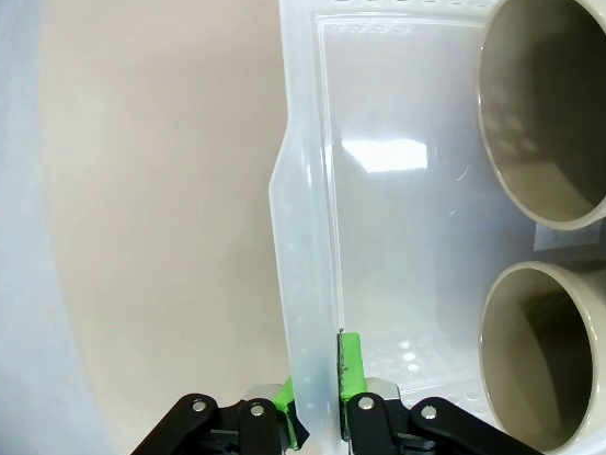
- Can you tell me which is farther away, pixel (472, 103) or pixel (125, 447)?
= pixel (125, 447)
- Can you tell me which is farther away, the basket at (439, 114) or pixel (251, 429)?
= basket at (439, 114)
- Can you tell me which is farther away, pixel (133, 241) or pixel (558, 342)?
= pixel (133, 241)
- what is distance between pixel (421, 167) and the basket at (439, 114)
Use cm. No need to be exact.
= 3
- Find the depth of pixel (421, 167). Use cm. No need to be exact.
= 20
